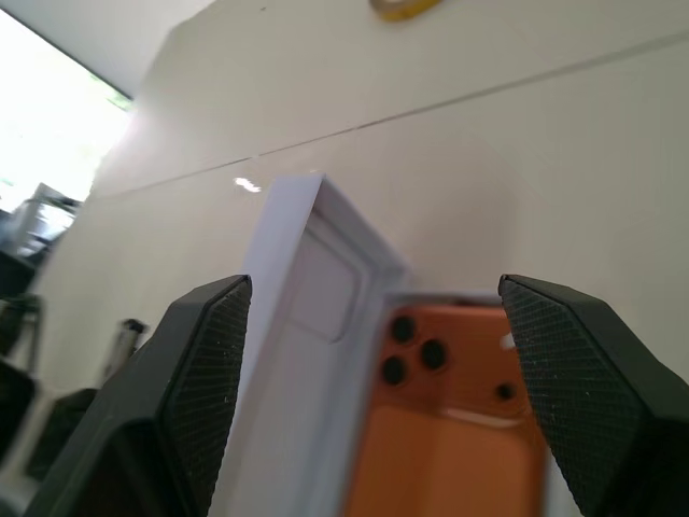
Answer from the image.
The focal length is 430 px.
* **distance to the spot at pixel (379, 17) minus distance to the phone @ (452, 432):** 20.7 cm
* **distance to the spot at pixel (373, 23) minus distance to the spot at pixel (415, 346):** 18.9 cm
* **distance to the spot at pixel (385, 415) minus distance to the spot at pixel (632, 485):** 12.4 cm
* **measured distance the phone @ (452, 432) to the spot at pixel (596, 354):** 11.4 cm
* **camera range to the spot at pixel (596, 354):** 6.5 cm
* **the spot at pixel (536, 377) observed depth:** 8.5 cm
* **3D dist the spot at pixel (373, 23) to the spot at pixel (632, 485):** 40.0 cm
